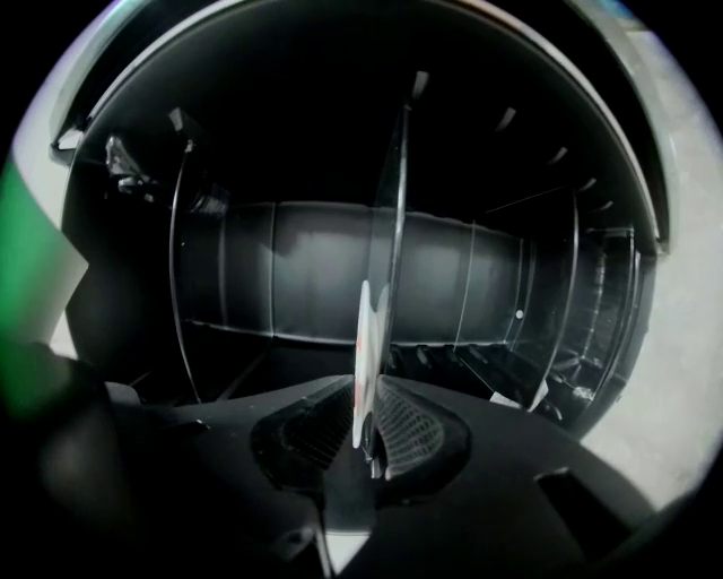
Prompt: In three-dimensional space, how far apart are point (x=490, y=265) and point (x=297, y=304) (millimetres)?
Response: 471 mm

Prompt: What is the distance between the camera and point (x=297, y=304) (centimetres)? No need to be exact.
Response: 36 cm

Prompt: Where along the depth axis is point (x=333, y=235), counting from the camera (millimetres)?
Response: 334 mm

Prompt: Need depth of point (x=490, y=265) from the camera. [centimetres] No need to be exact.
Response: 36 cm

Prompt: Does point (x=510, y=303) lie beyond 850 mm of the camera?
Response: no

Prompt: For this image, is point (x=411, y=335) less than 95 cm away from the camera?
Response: yes

